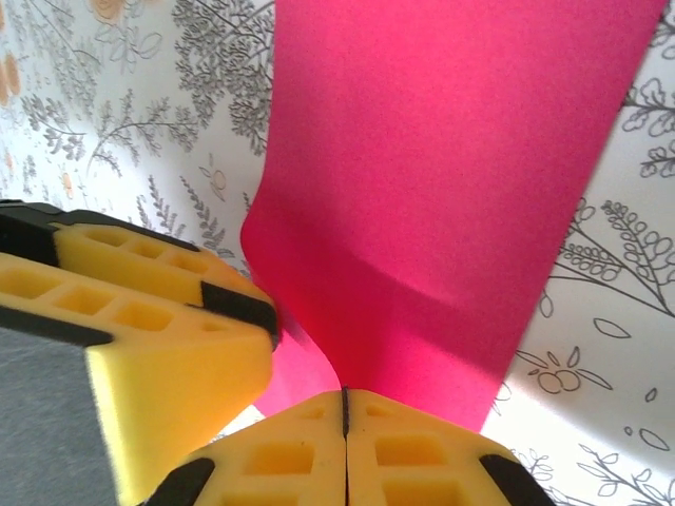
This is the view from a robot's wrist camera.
In camera coordinates, the surface at 49,195 has a depth of 0.302 m.
The camera depth at the surface at 386,326 is 0.118 m.
The surface at 407,303 has a depth from the camera of 0.112 m.
The surface at 117,364 is at a depth of 0.071 m.
The surface at 297,46 is at a depth of 0.119 m.
